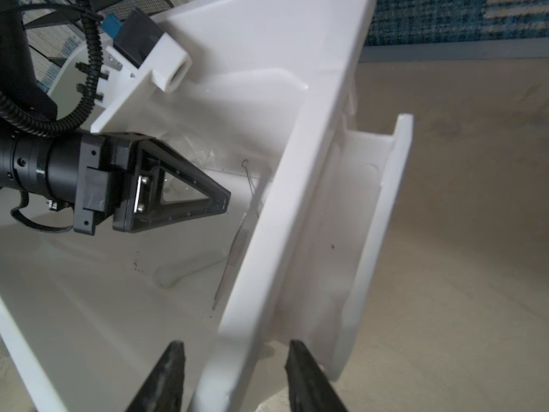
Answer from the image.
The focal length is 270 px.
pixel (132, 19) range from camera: 0.171m.
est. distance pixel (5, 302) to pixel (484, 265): 0.334m.
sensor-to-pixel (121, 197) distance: 0.188m.
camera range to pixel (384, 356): 0.219m.
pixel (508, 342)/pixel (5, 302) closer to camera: Pixel (5, 302).
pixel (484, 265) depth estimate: 0.216m.
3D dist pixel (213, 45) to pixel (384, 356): 0.249m.
